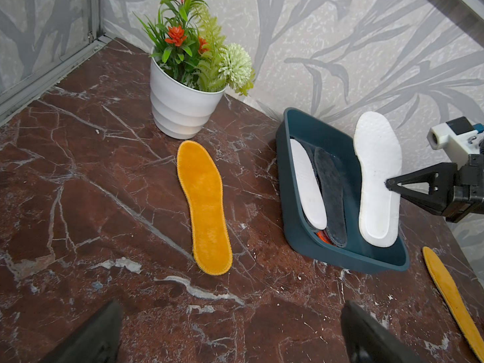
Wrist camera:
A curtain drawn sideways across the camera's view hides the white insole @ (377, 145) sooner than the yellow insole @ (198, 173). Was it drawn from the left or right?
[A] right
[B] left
A
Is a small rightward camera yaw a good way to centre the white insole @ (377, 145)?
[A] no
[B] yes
B
